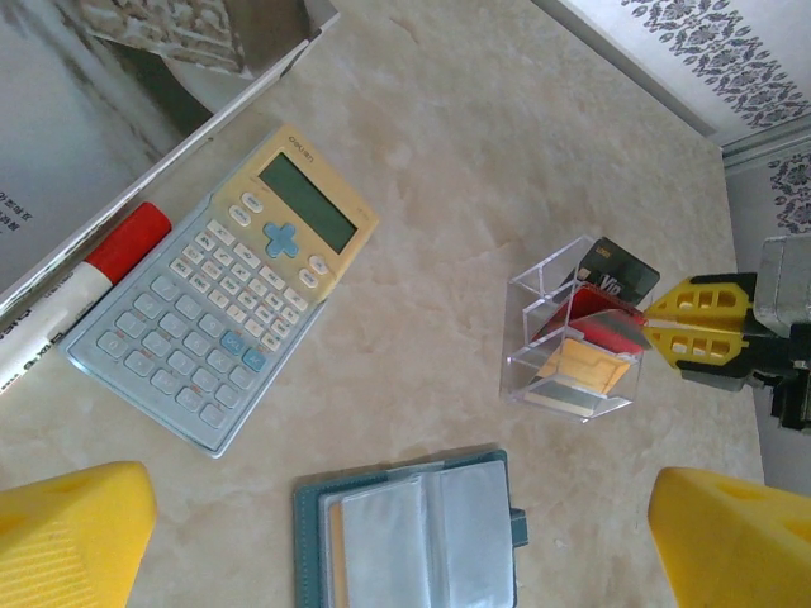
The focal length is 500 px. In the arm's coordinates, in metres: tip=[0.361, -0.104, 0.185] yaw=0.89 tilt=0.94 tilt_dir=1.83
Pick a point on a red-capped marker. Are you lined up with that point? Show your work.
Red-capped marker: at (89, 271)
Where the gripper would land if lowered straight down: (162, 455)
Offset right in the picture: about -0.041 m
Offset up in the picture: about 0.075 m
Picture right, in the arm's axes = (cos(yaw), sin(yaw)) = (cos(0.89), sin(0.89)) = (0.629, 0.777)
Picture up, in the arm's axes = (-sin(yaw), cos(yaw)) = (-0.777, 0.629)
Move = offset right * picture right + offset up * picture up = -0.041 * (0.629, 0.777) + 0.075 * (-0.777, 0.629) = (-0.084, 0.015) m
Goal = tip + move = (0.361, -0.104) + (-0.084, 0.015) = (0.277, -0.089) m
Distance to move = sqrt((-0.084)^2 + 0.015^2) = 0.085 m
Lined up (within 0.02 m)? 0.085 >= 0.02, so no
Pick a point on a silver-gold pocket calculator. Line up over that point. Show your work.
Silver-gold pocket calculator: at (222, 305)
Where the gripper would land if lowered straight down: (162, 455)
Offset right in the picture: about 0.013 m
Offset up in the picture: about 0.068 m
Picture right, in the arm's axes = (cos(yaw), sin(yaw)) = (cos(0.89), sin(0.89)) = (0.629, 0.777)
Picture up, in the arm's axes = (-sin(yaw), cos(yaw)) = (-0.777, 0.629)
Move = offset right * picture right + offset up * picture up = 0.013 * (0.629, 0.777) + 0.068 * (-0.777, 0.629) = (-0.045, 0.053) m
Goal = tip + move = (0.361, -0.104) + (-0.045, 0.053) = (0.316, -0.051) m
Distance to move = sqrt((-0.045)^2 + 0.053^2) = 0.070 m
Lined up to begin with (within 0.02 m)? 0.070 >= 0.02, so no
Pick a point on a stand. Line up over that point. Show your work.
Stand: at (577, 343)
Where the gripper would land if lowered straight down: (162, 455)
Offset right in the picture: about 0.252 m
Offset up in the picture: about 0.074 m
Picture right, in the arm's axes = (cos(yaw), sin(yaw)) = (cos(0.89), sin(0.89)) = (0.629, 0.777)
Picture up, in the arm's axes = (-sin(yaw), cos(yaw)) = (-0.777, 0.629)
Move = offset right * picture right + offset up * picture up = 0.252 * (0.629, 0.777) + 0.074 * (-0.777, 0.629) = (0.101, 0.242) m
Goal = tip + move = (0.361, -0.104) + (0.101, 0.242) = (0.462, 0.138) m
Distance to move = sqrt(0.101^2 + 0.242^2) = 0.262 m
Lined up to begin with (within 0.02 m)? 0.262 >= 0.02, so no
